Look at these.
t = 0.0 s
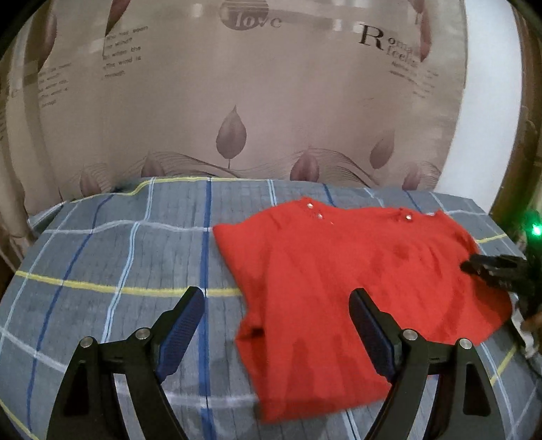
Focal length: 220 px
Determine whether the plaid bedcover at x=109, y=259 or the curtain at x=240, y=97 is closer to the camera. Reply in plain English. Out of the plaid bedcover at x=109, y=259 and the curtain at x=240, y=97, closest to the camera is the plaid bedcover.
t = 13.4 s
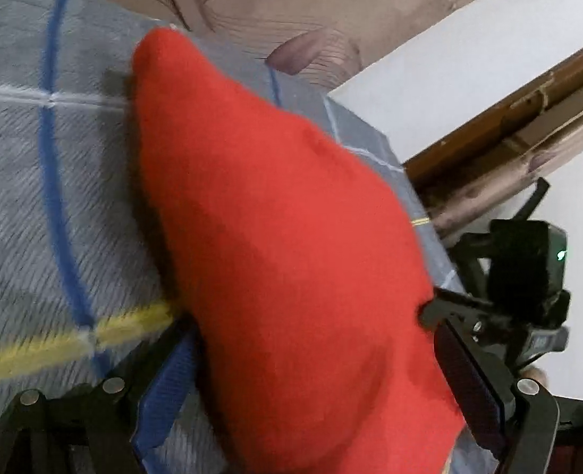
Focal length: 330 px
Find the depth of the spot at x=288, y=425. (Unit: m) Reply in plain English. The spot at x=288, y=425 sits 0.101 m from the camera.
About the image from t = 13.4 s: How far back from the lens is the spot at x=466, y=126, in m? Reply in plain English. The distance from the camera to the spot at x=466, y=126 is 0.750 m.
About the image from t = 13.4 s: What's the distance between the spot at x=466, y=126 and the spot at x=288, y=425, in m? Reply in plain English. The direct distance between the spot at x=466, y=126 and the spot at x=288, y=425 works out to 0.877 m.
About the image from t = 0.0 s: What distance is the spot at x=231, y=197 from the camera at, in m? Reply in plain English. The z-distance from the camera to the spot at x=231, y=197 is 0.342 m.
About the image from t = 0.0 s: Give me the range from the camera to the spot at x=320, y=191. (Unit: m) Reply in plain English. In camera coordinates, the spot at x=320, y=191 has a depth of 0.382 m.
